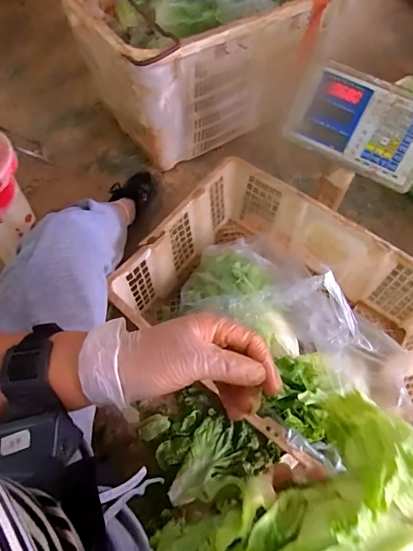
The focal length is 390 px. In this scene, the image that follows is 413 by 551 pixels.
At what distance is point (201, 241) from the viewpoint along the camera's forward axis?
0.790 m

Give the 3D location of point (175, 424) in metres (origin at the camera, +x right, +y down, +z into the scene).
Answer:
(-0.056, 0.271, 0.749)

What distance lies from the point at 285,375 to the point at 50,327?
328 mm

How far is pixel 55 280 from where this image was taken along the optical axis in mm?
484

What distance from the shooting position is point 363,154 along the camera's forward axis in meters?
0.645

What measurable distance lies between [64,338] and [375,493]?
0.780 feet

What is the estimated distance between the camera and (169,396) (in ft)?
2.559

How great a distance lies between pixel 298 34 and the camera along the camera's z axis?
90.3 centimetres

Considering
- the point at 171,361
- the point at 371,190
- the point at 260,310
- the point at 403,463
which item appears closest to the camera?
the point at 403,463

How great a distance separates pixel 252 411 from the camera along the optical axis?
299 mm

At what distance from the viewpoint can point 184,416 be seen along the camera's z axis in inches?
29.72

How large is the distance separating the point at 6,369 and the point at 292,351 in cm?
46.2

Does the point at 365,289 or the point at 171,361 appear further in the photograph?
the point at 365,289

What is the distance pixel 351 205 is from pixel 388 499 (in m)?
0.924

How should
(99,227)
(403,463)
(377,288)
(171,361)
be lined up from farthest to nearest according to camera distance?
(377,288)
(99,227)
(171,361)
(403,463)

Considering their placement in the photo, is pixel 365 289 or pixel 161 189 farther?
pixel 161 189

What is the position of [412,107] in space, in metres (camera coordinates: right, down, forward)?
(0.330, -0.269, 0.593)

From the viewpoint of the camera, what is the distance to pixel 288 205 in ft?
2.405

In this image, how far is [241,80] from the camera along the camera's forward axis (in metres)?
0.943

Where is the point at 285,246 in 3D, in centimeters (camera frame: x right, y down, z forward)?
(16.4, -6.2, 80.1)

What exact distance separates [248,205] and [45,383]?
574mm

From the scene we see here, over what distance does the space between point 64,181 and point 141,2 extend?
48.5 centimetres

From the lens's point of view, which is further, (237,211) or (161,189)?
(161,189)
